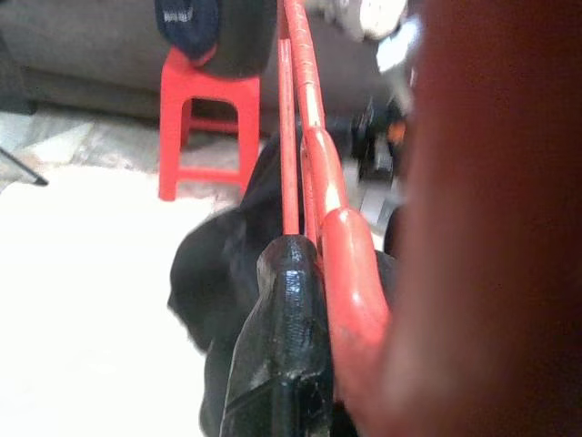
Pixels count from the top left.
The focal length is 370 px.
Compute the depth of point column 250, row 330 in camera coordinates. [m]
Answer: Roughly 0.069 meters from the viewpoint.
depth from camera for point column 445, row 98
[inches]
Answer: Close to 2.4 inches.
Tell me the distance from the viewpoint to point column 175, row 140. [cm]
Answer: It's about 110.3 centimeters away.
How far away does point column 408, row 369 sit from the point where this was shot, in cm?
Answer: It's 6.5 centimeters away.
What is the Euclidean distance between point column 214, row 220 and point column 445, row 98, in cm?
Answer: They're about 22.0 centimeters apart.
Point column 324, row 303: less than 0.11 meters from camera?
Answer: yes
